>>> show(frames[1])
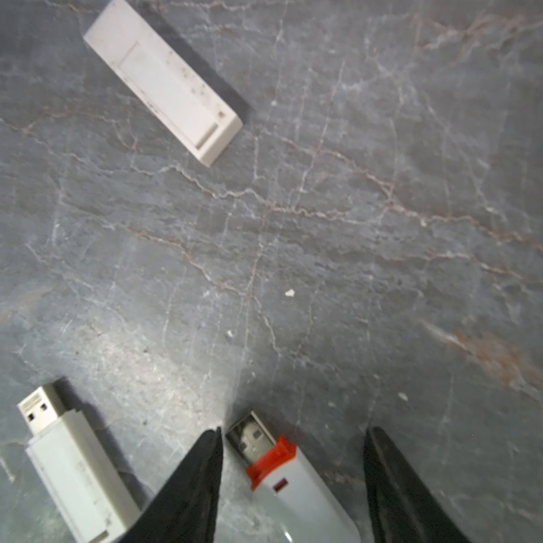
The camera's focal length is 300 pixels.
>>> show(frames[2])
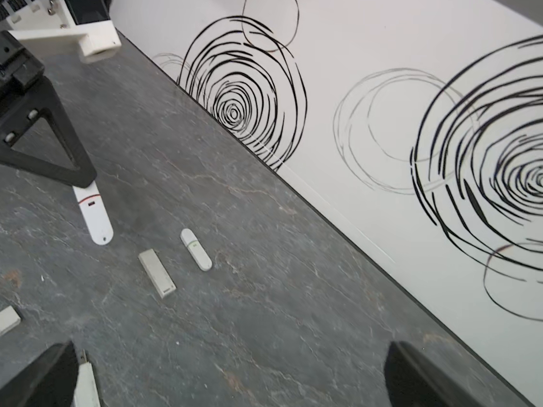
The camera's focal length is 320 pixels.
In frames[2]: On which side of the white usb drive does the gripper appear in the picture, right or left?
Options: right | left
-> right
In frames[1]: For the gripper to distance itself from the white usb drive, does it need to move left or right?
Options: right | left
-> right
